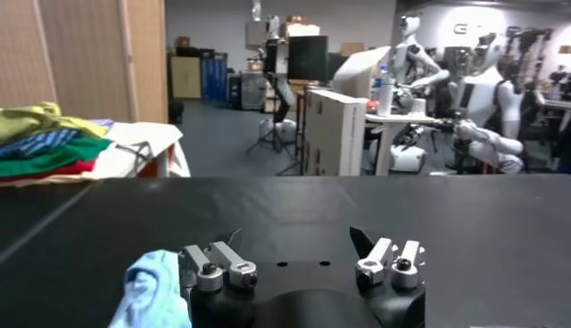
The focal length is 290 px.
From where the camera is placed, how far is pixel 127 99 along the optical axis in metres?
1.96

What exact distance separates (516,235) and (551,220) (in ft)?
0.41

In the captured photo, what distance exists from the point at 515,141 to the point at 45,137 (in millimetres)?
2227

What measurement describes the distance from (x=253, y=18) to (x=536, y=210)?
7100 millimetres

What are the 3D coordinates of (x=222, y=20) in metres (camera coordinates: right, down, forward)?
(-1.463, -3.350, 6.747)

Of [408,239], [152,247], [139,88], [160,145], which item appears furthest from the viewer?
[139,88]

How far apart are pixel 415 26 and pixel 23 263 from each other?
10.679 feet

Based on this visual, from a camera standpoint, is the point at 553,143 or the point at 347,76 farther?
the point at 553,143

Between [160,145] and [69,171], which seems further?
[160,145]

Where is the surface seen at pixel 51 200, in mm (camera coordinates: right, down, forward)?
(-429, 66, 530)

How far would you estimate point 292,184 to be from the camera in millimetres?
645

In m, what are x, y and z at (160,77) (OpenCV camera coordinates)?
(-1.018, -0.704, 2.363)

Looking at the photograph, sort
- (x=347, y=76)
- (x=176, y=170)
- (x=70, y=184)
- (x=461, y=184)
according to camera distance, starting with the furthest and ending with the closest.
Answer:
(x=347, y=76) > (x=176, y=170) > (x=461, y=184) > (x=70, y=184)

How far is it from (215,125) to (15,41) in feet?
10.27

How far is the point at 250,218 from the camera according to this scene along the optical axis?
19.72 inches

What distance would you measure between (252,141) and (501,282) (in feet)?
12.14

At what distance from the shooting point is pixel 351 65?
2.87m

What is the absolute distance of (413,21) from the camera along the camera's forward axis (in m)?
2.80

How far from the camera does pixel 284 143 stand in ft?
12.45

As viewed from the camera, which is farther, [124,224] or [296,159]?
[296,159]

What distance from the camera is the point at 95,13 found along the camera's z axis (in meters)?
1.78

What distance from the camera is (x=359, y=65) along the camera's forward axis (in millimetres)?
2652

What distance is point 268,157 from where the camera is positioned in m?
3.38
